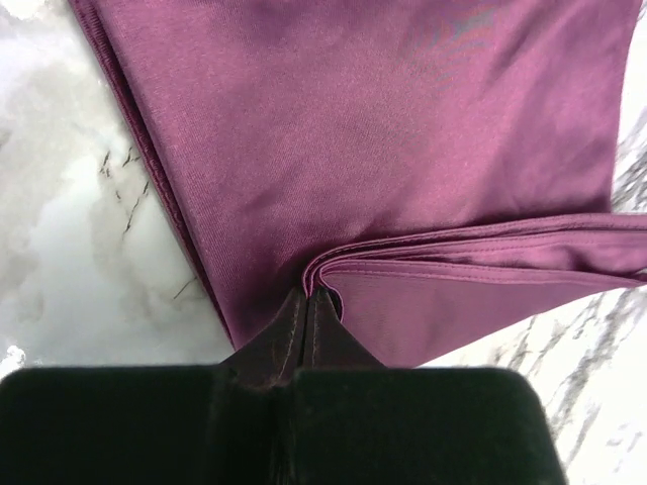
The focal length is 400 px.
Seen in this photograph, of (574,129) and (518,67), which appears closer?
(518,67)

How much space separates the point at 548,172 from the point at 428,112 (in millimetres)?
93

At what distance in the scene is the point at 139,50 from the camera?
10.9cm

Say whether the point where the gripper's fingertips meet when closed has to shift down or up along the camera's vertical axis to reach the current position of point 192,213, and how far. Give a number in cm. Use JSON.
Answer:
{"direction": "up", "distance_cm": 3.0}

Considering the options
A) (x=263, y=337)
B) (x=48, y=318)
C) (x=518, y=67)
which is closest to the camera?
(x=263, y=337)

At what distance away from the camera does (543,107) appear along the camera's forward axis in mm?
194

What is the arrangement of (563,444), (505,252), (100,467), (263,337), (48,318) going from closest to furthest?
1. (100,467)
2. (263,337)
3. (48,318)
4. (505,252)
5. (563,444)

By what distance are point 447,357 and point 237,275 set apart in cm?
13.0

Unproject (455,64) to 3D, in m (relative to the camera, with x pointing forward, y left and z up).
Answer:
(0.161, -0.053, 0.074)

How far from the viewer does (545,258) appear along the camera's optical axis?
0.215 meters

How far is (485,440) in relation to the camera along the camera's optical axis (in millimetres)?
30

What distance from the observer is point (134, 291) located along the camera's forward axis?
0.127 metres

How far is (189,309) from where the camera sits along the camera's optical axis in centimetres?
13.8

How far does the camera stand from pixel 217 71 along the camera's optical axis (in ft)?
0.395

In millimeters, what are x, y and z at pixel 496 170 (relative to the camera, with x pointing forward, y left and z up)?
(189, -81, 35)

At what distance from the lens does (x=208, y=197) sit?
12.9 cm

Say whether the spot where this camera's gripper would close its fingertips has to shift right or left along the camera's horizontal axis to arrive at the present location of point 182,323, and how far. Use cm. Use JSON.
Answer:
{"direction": "left", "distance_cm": 4.4}

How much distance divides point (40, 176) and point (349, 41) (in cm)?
10.6

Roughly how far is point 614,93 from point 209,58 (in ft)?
0.723

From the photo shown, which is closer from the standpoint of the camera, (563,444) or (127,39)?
(127,39)

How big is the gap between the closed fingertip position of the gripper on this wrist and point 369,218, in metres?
0.041

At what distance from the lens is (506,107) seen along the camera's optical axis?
7.08 inches

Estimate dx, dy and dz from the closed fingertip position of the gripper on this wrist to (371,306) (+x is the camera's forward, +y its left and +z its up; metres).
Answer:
(0.026, -0.026, -0.008)

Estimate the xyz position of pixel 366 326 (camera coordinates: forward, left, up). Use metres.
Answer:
(0.176, -0.018, -0.037)

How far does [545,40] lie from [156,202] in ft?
0.601

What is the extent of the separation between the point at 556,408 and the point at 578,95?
22.3cm

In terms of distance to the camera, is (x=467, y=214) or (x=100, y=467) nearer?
(x=100, y=467)
